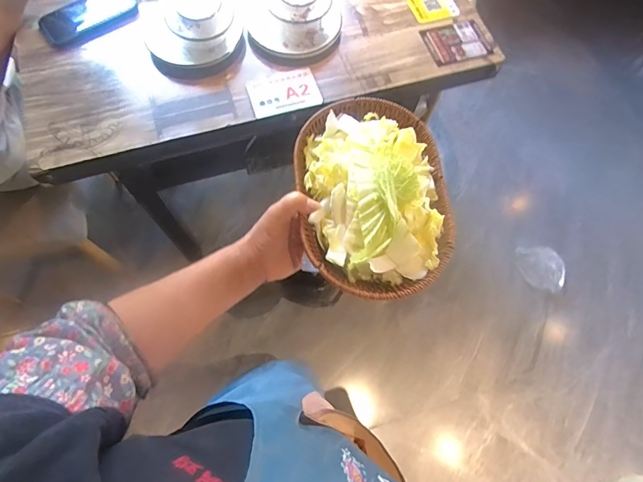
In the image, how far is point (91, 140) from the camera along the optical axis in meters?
0.654

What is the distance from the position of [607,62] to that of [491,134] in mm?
787

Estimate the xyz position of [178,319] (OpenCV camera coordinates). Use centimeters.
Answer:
(-13.9, 7.6, 37.2)

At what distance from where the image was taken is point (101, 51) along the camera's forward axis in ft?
2.310

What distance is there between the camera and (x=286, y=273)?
0.453 m

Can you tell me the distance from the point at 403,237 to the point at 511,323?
1.112m

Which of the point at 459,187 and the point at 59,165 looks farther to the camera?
the point at 459,187

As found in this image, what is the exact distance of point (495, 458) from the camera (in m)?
1.182

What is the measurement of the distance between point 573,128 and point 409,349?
3.943ft

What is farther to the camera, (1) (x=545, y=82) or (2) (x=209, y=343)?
(1) (x=545, y=82)

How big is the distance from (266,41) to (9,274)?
38.08 inches

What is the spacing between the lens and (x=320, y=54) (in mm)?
718

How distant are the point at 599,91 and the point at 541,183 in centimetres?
59.7

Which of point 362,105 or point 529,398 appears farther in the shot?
point 529,398

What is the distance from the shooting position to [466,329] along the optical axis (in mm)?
1300

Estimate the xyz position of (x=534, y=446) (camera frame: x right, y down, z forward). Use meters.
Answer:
(0.641, 0.622, 1.195)

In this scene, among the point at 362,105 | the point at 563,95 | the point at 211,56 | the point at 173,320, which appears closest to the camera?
the point at 173,320

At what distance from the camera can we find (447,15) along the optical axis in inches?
30.29

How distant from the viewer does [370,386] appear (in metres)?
1.251

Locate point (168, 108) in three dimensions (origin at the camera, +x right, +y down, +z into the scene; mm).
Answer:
(-271, -234, 678)

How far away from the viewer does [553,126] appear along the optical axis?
1.683 m

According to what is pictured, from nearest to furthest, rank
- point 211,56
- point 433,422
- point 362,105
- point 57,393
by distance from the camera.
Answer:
point 57,393 → point 362,105 → point 211,56 → point 433,422

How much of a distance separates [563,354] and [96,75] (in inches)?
59.37
